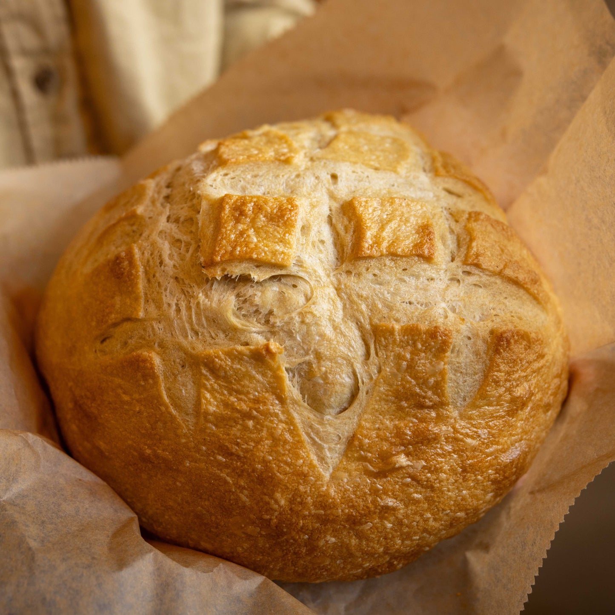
1. Teleop here, how wide is the round loaf of bread near 306,347 so I can set the jaws? Use a full sentence.
The breadth of the round loaf of bread near 306,347 is about 22.0 centimeters.
